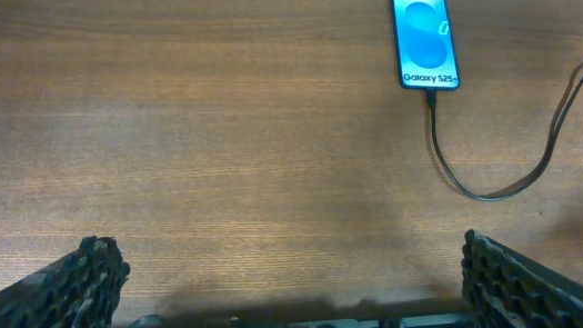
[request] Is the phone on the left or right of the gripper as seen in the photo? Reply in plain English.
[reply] Should be right.
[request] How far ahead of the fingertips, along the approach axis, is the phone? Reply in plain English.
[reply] 417 mm or so.
